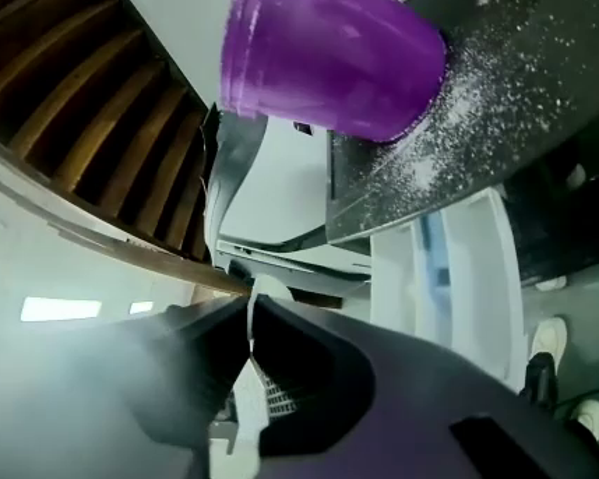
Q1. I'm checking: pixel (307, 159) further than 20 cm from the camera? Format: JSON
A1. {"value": true}

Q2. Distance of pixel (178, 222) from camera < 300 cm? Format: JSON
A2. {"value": true}

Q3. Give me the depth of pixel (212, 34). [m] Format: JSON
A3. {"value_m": 0.91}

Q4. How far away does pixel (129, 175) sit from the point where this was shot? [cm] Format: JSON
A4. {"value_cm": 96}

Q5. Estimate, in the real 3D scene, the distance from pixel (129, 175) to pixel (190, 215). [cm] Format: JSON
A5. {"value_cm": 58}

